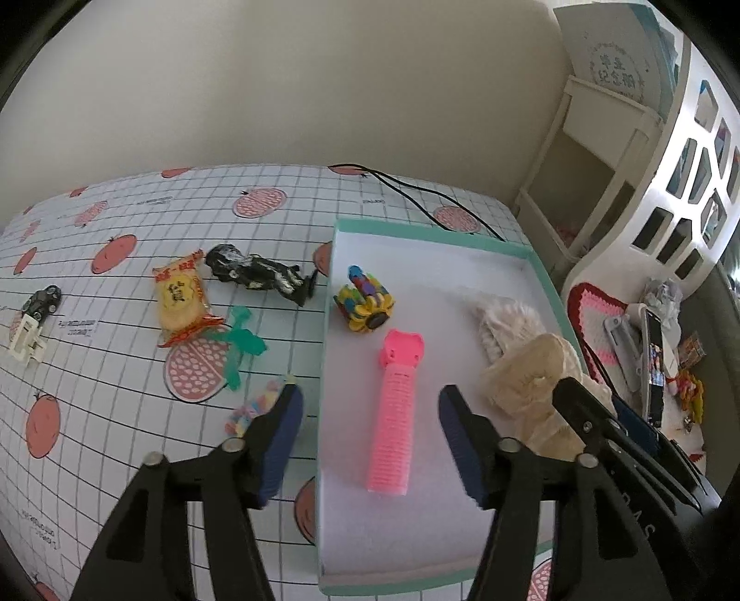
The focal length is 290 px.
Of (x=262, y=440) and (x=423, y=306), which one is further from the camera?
(x=423, y=306)

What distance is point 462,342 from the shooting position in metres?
0.234

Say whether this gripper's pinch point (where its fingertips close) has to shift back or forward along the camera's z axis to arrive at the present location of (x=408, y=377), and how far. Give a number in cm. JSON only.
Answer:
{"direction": "forward", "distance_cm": 4.9}

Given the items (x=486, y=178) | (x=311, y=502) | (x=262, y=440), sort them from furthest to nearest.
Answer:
(x=486, y=178)
(x=311, y=502)
(x=262, y=440)

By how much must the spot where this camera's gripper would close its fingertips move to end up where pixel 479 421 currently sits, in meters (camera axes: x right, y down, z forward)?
(0.038, 0.001, -0.043)

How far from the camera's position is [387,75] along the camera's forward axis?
332 millimetres

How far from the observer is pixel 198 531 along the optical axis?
11.9 centimetres

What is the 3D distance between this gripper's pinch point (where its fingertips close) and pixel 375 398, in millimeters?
70

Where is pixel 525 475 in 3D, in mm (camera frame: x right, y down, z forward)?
(43, 43, 61)

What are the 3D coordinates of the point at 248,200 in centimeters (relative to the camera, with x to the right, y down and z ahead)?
(-15.2, -14.9, 31.6)

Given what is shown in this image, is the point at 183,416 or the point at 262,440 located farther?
the point at 183,416

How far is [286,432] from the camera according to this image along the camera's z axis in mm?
90

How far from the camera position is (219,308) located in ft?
0.721

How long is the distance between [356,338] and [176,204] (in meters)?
0.310

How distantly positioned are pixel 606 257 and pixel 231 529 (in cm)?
39.5

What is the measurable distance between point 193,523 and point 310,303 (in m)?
0.197

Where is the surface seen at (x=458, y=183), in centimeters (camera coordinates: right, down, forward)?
(17.5, -26.5, 49.7)

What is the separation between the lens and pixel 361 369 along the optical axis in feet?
0.685

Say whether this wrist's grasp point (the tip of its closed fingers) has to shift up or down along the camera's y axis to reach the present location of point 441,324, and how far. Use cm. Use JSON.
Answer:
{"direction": "up", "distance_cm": 2.9}

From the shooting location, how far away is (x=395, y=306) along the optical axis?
0.801ft

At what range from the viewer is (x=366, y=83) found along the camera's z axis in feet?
1.131

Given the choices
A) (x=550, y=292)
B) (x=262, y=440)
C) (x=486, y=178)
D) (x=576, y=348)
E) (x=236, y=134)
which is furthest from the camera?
(x=486, y=178)

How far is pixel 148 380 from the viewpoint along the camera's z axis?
17.0cm

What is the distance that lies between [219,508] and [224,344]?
173 mm

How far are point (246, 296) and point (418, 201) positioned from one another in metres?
0.265

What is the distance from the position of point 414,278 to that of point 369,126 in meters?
0.328

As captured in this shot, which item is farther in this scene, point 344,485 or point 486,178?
point 486,178
